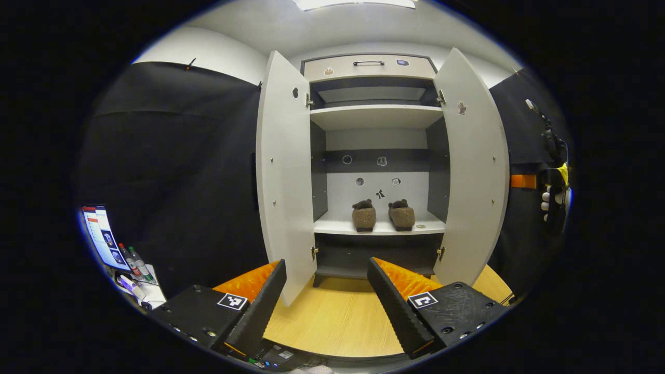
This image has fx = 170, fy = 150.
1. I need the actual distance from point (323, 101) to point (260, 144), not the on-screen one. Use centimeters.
56.2cm
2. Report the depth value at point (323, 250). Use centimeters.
70.4cm
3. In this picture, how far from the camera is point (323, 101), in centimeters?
68.0cm
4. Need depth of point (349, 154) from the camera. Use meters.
0.743m
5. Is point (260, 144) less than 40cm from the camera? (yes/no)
Yes
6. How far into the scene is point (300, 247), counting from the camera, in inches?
16.8in
